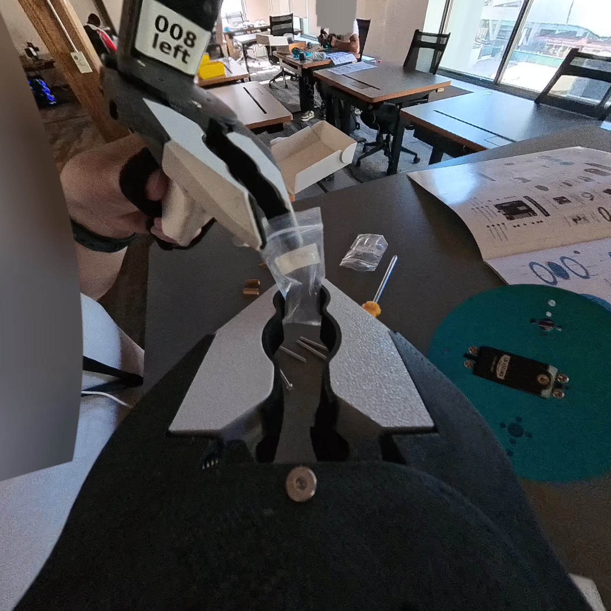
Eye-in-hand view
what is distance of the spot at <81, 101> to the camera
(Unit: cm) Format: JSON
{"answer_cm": 227.9}
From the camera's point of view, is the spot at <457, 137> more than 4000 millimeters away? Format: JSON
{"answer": false}
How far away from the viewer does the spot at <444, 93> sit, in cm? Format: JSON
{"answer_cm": 247.7}
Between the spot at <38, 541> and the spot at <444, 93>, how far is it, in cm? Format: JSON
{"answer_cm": 352.6}
